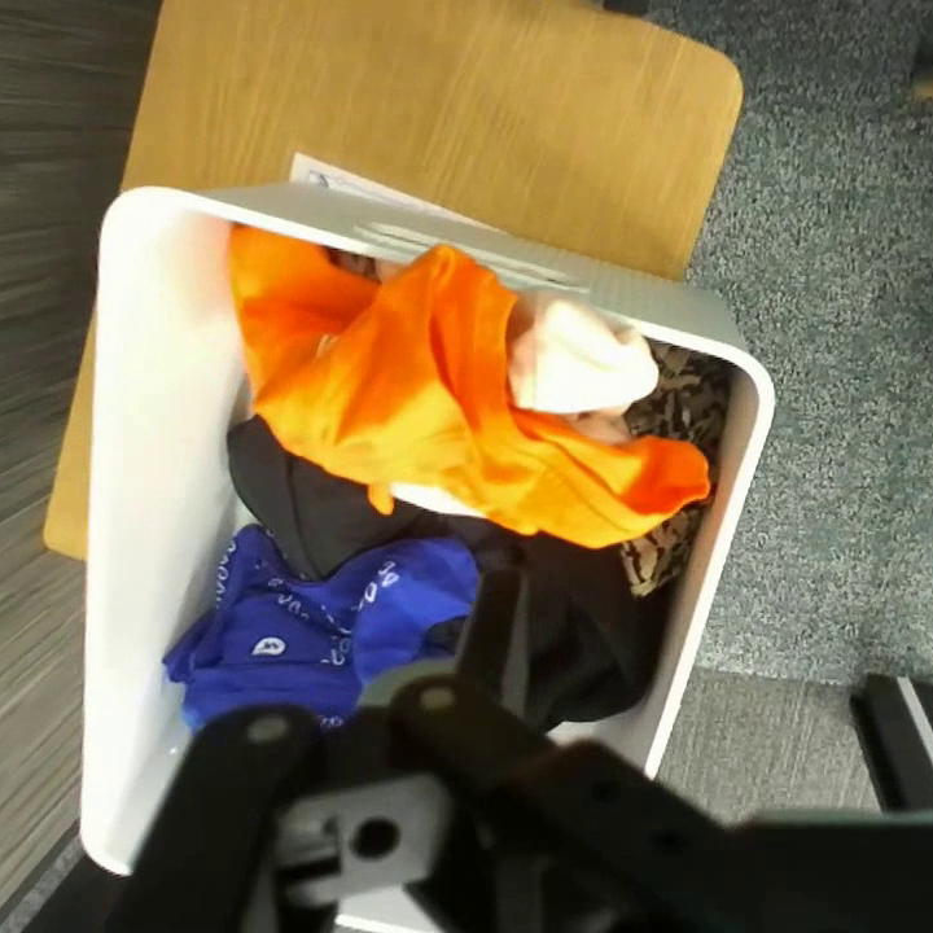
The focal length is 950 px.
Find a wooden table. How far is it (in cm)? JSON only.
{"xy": [472, 118], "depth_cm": 52.0}
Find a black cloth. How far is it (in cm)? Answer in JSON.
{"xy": [573, 635], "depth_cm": 50.0}
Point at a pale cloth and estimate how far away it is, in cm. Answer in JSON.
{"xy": [581, 364], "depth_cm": 36.5}
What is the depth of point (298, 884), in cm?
10.9
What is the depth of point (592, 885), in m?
0.082
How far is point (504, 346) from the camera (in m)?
0.363
